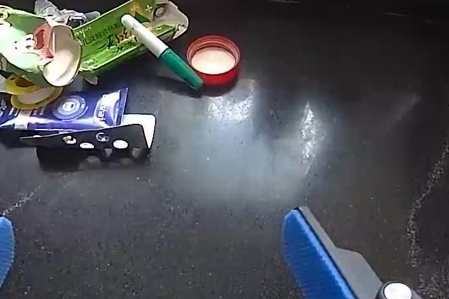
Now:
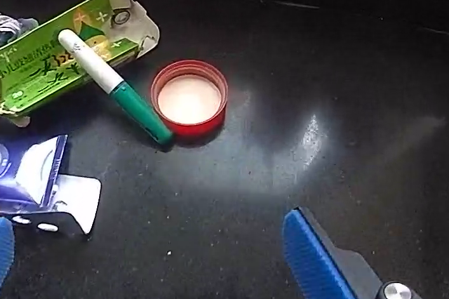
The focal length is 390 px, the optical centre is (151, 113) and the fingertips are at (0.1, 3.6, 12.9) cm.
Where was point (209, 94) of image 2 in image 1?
[228, 58]
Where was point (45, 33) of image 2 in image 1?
[110, 18]
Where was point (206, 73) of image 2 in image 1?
[225, 45]
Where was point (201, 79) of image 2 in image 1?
[221, 50]
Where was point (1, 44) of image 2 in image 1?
[76, 25]
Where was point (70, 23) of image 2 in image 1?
[127, 12]
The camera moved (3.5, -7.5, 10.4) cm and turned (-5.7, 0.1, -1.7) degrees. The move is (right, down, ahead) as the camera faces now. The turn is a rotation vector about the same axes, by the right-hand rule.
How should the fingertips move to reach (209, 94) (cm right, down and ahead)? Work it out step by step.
Same point in image 1: (228, 58)
Lens distortion: small
Without the rotation = (228, 58) rotated by (5.7, -0.1, 1.7) degrees = (231, 20)
Parallax in y = 20 - 94 = -74 px
Pixels from centre = 20 - 113 = -93 px
Depth = (focal length · move down - pixels from centre · move ahead) / parallax = (390 · (-7.5) - (-93) · 10.4) / (-74) = (-2925 - (-967.2)) / (-74) = -1957.8 / (-74) = 26.5 cm
Right of the camera = (x - centre x) · depth / focal length = (209 - 151) · 26.5 / 390 = 3.9 cm
Down from the camera = (y - centre y) · depth / focal length = (94 - 113) · 26.5 / 390 = -1.3 cm
Offset = (right, down, depth) - fingertips = (3.9, -1.3, 26.5) - (0.1, 3.6, 12.9) = (3.8, -4.9, 13.6) cm
Between the fingers? no
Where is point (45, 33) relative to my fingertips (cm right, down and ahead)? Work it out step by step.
Same point in image 1: (110, 18)
Lens distortion: small
Without the rotation = (110, 18) rotated by (5.7, -0.1, 1.7) degrees = (112, -26)
Parallax in x = 112 - 45 = 67 px
Pixels from centre = 112 - 151 = -39 px
Depth = (focal length · move right - pixels from centre · move ahead) / parallax = (390 · 3.5 - (-39) · 10.4) / 67 = (1365 - (-405.6)) / 67 = 1770.6 / 67 = 26.4 cm
Right of the camera ≈ -7.5 cm
Down from the camera ≈ -5.6 cm
Offset = (right, down, depth) - fingertips = (-7.5, -5.6, 26.4) - (0.1, 3.6, 12.9) = (-7.6, -9.2, 13.5) cm
Between the fingers? no
